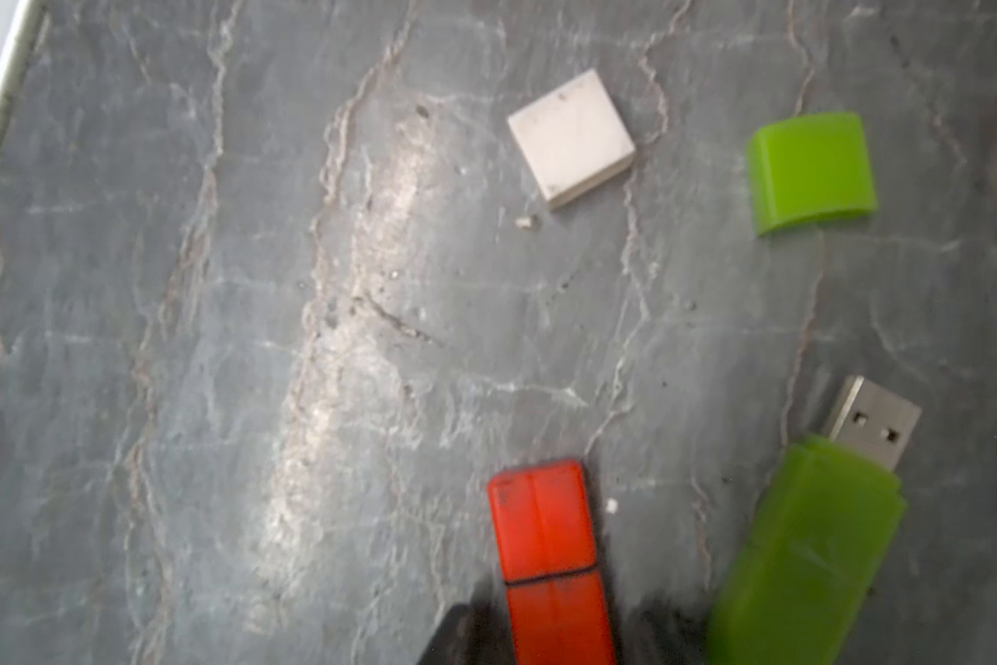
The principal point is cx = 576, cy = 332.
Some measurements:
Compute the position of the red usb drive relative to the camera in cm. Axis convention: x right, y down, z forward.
(-0.3, 2.7, 8.8)
